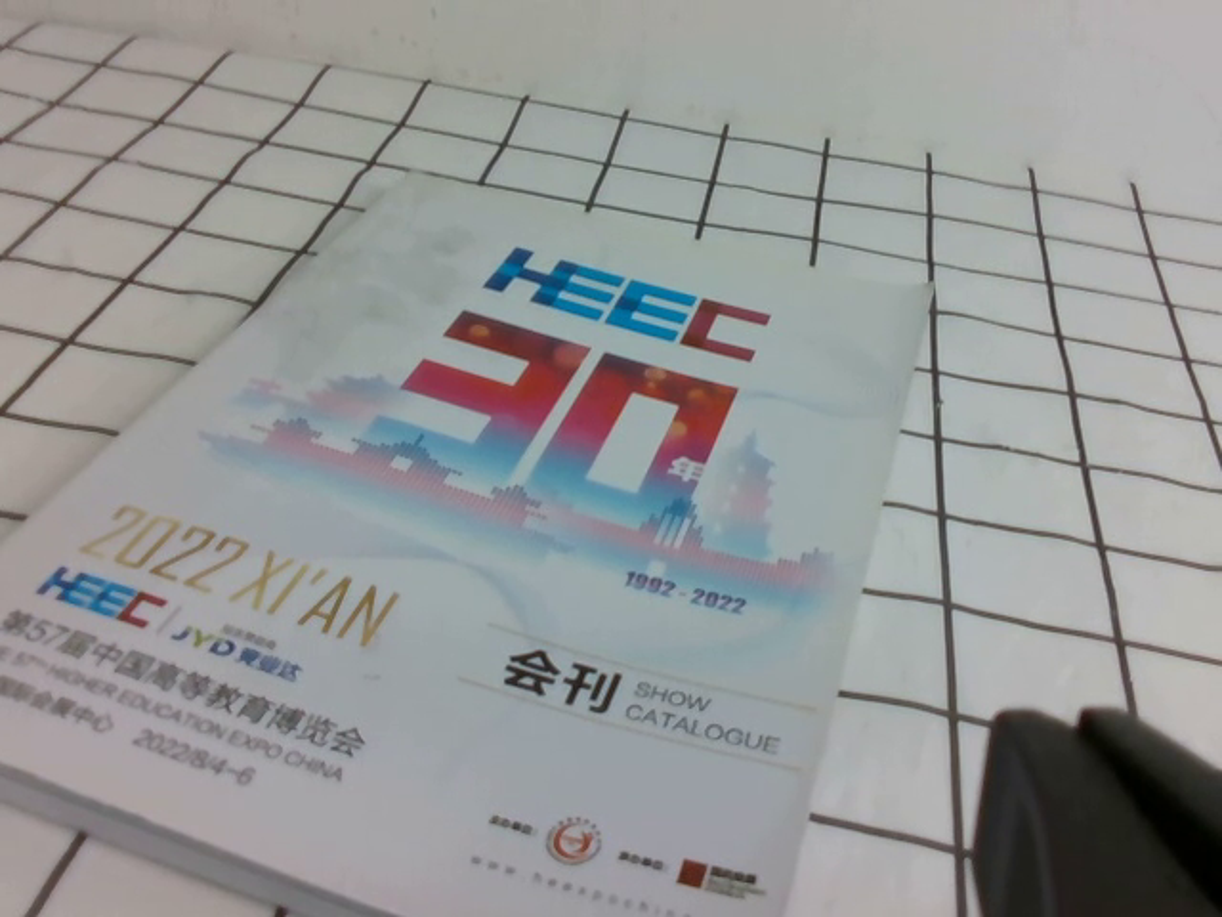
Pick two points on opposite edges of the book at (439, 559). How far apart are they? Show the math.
True size ≈ 21.9 cm
Opposite edges: (74, 478), (844, 649)
Size in the image = √((844 − 74)² + (649 − 478)²) = 789 px
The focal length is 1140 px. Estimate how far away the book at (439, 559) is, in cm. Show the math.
Distance from the camera = focal length × true size / size in the image = 1140 × 21.9 / 789 = 31.6 cm
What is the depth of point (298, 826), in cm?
25.4
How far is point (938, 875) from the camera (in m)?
0.27
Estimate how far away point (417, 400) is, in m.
0.37
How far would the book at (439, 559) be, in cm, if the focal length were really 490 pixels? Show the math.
Distance from the camera = focal length × true size / size in the image = 490 × 21.9 / 789 = 13.6 cm
